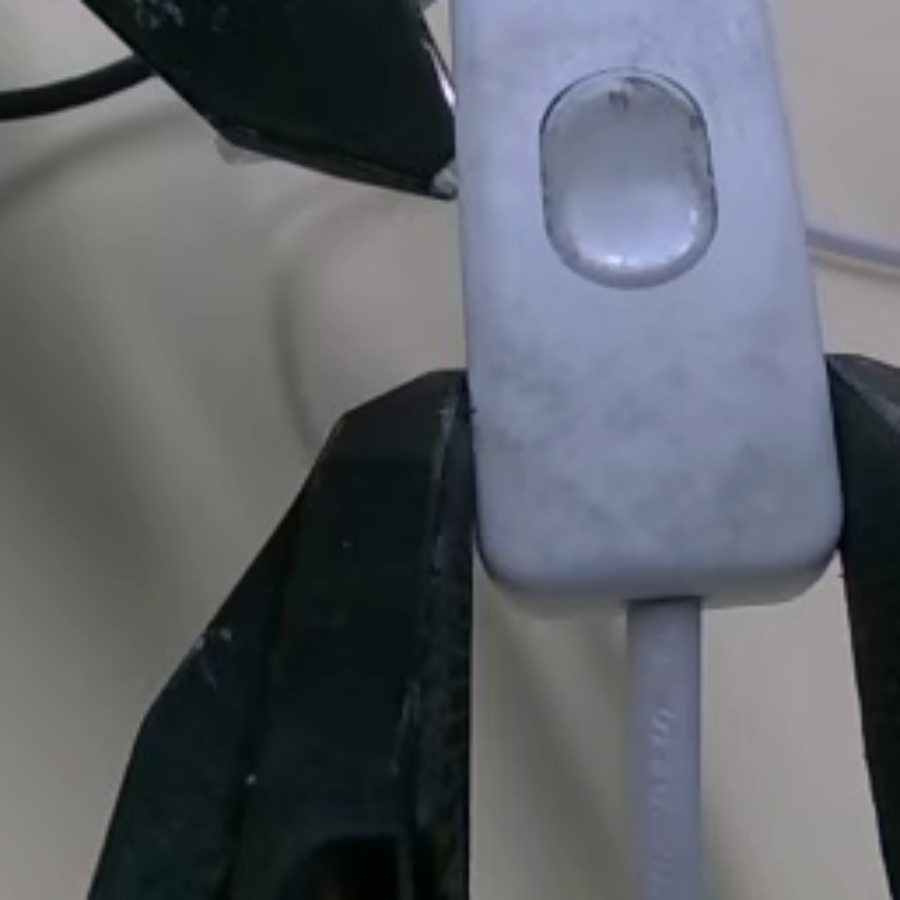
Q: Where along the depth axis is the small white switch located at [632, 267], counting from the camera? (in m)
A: 0.096 meters
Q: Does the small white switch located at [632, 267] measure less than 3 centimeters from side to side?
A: yes
